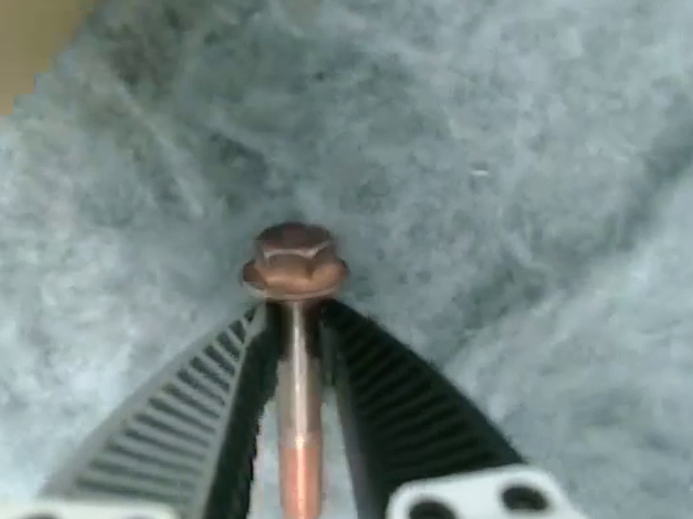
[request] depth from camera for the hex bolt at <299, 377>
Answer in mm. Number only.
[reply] 123
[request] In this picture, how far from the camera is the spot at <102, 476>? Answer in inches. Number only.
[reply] 3
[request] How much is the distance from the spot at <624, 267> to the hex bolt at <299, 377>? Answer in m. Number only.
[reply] 0.07
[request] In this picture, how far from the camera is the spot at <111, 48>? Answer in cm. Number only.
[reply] 12
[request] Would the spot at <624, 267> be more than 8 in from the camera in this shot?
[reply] no
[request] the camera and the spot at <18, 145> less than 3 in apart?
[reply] no
